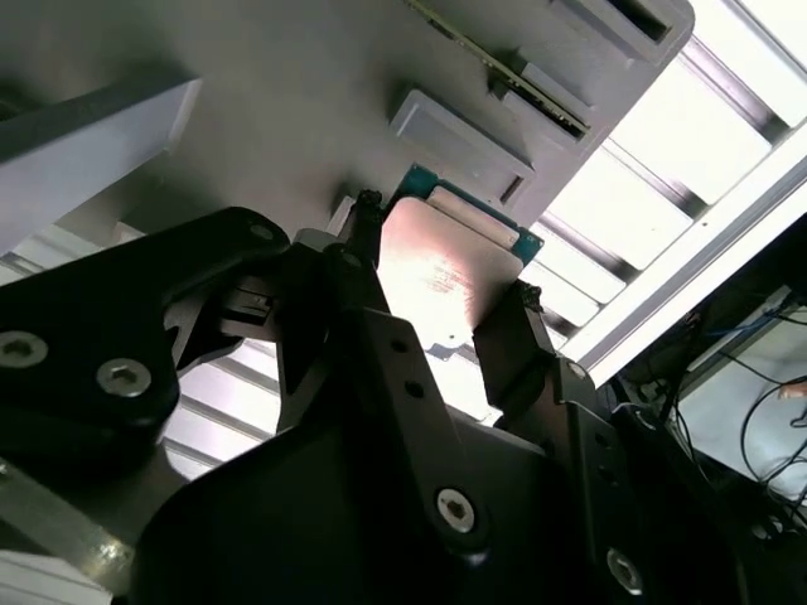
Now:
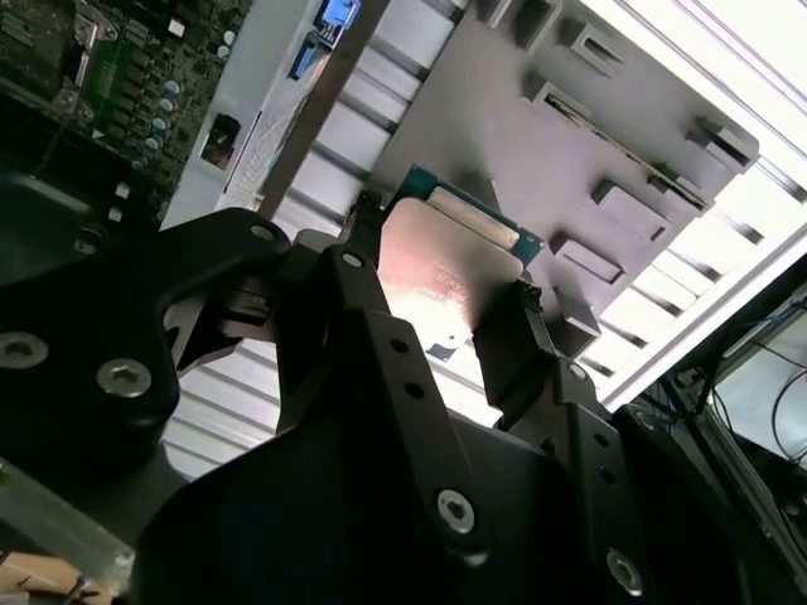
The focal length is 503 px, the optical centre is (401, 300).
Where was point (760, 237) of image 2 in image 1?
[703, 206]
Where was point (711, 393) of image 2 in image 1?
[674, 410]
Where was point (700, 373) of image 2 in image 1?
[662, 387]
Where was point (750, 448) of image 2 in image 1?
[715, 467]
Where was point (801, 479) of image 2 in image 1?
[770, 501]
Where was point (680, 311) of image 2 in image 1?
[576, 331]
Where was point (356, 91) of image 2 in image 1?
out of view
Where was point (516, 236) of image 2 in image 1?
moved
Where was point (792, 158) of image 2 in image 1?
[759, 53]
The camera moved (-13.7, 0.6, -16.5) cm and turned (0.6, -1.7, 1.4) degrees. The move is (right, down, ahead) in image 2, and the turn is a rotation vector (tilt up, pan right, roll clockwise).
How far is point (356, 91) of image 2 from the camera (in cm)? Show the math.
Same point in image 1: out of view, so can't triangulate
Depth ≈ 33.1 cm
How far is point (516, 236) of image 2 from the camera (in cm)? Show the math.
Same point in image 1: it moved, so can't triangulate
Depth ≈ 14.0 cm
